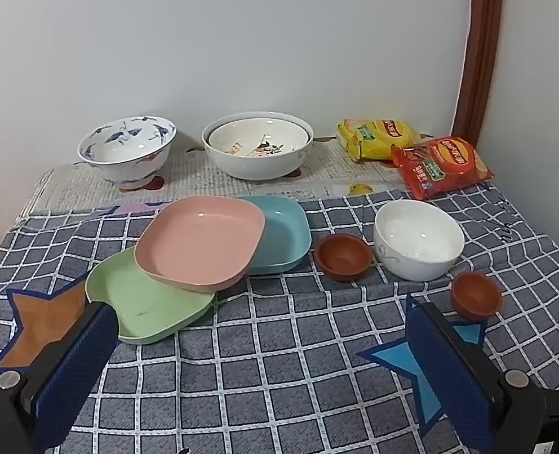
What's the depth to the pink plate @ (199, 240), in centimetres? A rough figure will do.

42 centimetres.

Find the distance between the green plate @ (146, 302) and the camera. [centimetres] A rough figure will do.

38 centimetres.

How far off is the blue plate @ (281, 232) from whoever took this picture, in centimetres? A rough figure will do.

49 centimetres.

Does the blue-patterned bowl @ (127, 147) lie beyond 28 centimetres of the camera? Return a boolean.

True

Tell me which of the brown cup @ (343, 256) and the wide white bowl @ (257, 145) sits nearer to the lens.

The brown cup.

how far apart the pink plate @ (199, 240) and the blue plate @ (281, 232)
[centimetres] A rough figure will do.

12 centimetres.

